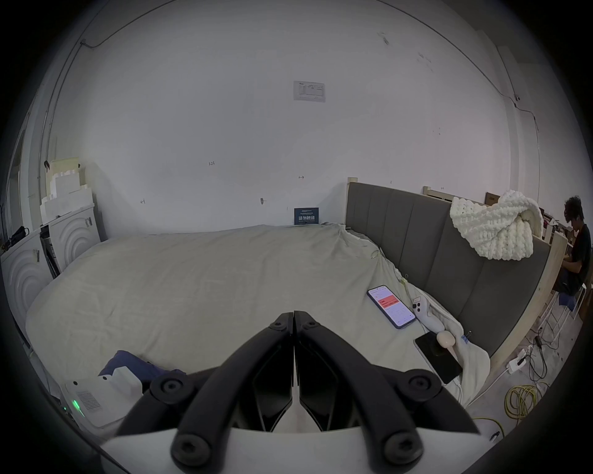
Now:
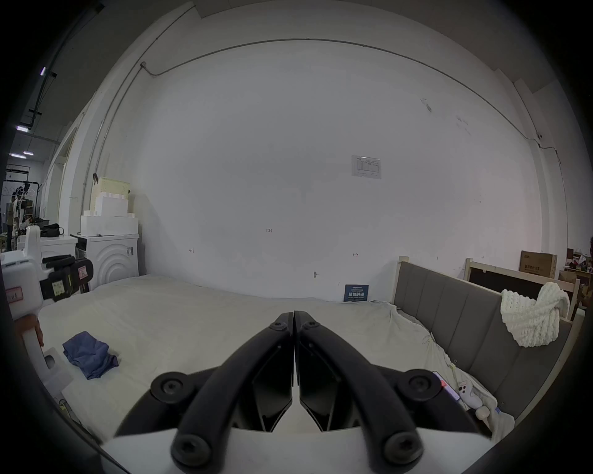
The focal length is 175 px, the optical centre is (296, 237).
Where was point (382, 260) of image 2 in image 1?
[330, 182]
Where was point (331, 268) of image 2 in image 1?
[278, 193]
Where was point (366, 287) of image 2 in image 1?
[316, 210]
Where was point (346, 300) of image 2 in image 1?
[296, 223]
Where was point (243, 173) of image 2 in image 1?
[182, 113]
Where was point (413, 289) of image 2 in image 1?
[360, 207]
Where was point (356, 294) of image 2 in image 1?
[306, 217]
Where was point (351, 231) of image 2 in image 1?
[295, 154]
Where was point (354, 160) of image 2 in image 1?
[296, 85]
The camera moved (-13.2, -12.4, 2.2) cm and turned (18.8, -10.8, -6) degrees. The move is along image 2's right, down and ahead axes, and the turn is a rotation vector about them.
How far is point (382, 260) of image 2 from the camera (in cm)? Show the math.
Same point in image 1: (330, 182)
Lens distortion: too large to triangulate
Estimated depth ≈ 115.8 cm
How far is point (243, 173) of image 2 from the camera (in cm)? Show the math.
Same point in image 1: (182, 113)
Lens distortion: too large to triangulate
Estimated depth ≈ 119.8 cm
